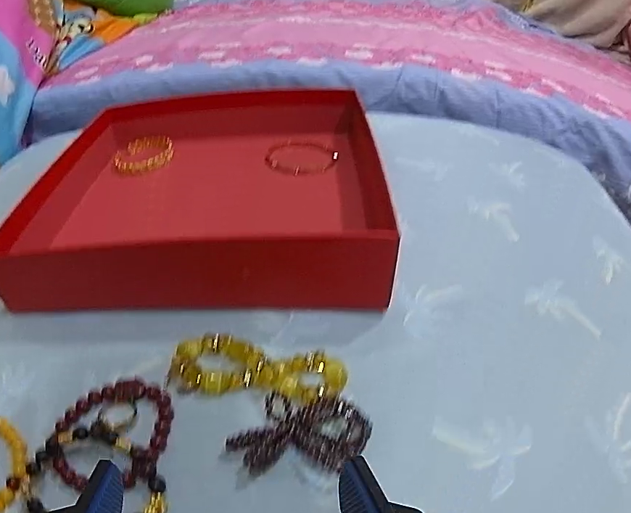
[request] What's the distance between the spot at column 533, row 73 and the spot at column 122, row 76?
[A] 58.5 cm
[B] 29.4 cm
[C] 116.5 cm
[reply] A
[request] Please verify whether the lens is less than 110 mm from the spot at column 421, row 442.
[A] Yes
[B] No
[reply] B
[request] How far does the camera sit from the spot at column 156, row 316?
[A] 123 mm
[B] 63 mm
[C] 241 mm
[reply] C
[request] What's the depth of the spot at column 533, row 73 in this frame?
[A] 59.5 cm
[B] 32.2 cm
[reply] A
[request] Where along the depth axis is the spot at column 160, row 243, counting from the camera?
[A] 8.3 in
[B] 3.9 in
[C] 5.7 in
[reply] A
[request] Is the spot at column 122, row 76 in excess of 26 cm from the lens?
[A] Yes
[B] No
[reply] A
